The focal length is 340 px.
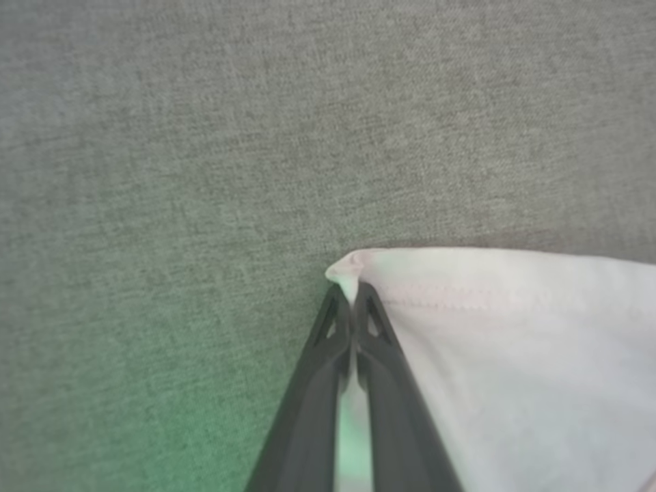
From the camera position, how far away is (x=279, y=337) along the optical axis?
0.100 m

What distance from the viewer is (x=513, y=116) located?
0.320ft

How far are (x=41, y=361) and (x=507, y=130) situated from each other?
0.494 ft

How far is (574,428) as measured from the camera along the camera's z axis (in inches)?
3.67

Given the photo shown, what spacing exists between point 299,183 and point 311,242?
0.018 m

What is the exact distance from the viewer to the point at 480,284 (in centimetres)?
9.8

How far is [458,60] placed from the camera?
9.6cm

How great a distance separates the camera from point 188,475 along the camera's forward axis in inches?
4.02

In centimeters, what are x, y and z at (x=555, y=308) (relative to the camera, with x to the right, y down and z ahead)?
(6.9, 1.9, 9.7)

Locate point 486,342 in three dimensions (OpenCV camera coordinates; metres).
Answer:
(0.047, 0.029, 0.096)

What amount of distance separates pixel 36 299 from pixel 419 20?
0.134 metres

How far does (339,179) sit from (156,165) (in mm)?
50

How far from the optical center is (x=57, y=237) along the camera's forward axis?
96 mm

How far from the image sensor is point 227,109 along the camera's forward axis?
9.4cm

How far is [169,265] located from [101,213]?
2.3 centimetres

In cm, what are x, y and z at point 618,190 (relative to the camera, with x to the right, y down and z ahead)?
(9.5, -1.8, 10.0)

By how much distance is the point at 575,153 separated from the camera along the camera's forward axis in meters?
0.098

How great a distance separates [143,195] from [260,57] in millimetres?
50
